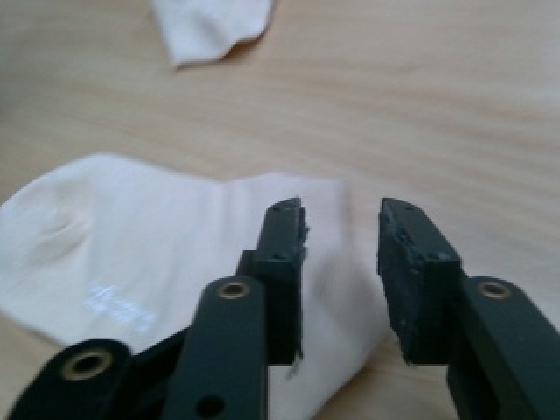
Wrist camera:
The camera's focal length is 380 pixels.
If I drew a straight line from pixel 191,72 to the pale peach flat-lying cotton sock seen at 158,254, how long would it be (cm)?

approximately 11.6 centimetres

Which of the pale peach flat-lying cotton sock seen at 158,254 and pixel 23,142 is at the greater distance from the camera?

pixel 23,142

What distance is pixel 352,317 from the camera at (cm)?

approximately 12.1 centimetres

Where along the depth axis is pixel 56,118, counting from the camera (cm)?

approximately 24.8 centimetres

